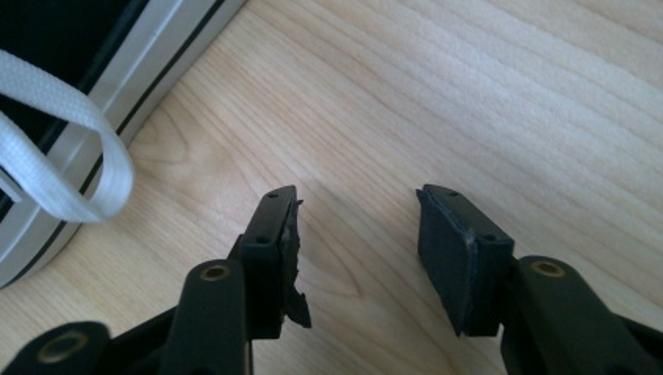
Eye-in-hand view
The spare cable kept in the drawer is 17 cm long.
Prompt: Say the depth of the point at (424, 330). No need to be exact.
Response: about 11 centimeters

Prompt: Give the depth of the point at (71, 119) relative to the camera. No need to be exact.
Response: about 8 centimeters

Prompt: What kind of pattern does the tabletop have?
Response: Light wood grain

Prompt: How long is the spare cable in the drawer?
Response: 17 cm

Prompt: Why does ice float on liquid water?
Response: Ice floats because it is less dense than liquid water.

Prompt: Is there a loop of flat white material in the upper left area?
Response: Yes, there is.

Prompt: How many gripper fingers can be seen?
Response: There are two gripper fingers.

